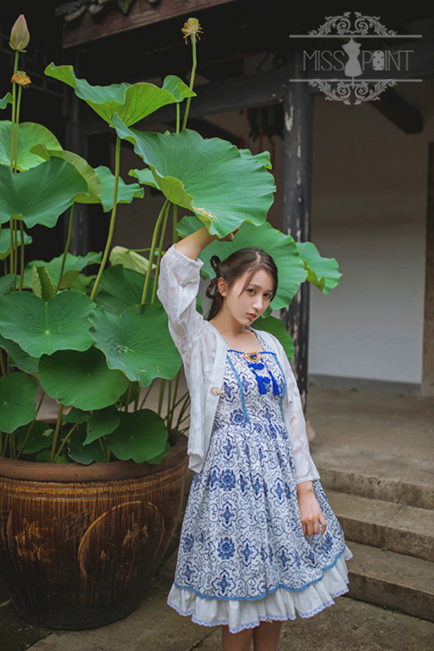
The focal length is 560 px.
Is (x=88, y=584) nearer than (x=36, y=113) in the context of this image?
Yes

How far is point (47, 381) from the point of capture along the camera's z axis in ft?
5.15

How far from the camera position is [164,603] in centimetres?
193

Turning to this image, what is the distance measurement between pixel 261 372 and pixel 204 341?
0.17 metres

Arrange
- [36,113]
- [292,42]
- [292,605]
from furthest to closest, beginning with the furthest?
[36,113], [292,42], [292,605]

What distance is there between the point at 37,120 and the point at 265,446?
3433 mm

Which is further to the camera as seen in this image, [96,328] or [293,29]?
[293,29]

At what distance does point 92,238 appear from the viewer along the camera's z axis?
165 inches

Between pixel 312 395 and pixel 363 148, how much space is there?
2.02m

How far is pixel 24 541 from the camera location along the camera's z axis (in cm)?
161

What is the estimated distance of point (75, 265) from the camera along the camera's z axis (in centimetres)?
219

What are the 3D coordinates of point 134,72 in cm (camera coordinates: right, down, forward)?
(-52, -158, 351)

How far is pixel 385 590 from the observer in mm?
1925

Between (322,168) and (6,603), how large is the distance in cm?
391

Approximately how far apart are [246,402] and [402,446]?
179cm

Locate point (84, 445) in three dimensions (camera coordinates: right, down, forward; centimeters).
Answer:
(-40, 37, 171)

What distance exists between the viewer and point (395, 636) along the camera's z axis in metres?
1.75

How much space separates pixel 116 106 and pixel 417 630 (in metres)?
1.84

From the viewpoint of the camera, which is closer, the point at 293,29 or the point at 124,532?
the point at 124,532

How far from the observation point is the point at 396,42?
3711 mm

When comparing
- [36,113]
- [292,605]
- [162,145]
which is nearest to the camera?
[292,605]

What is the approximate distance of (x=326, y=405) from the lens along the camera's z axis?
3.93m

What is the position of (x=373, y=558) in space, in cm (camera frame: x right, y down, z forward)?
(58, 87, 209)
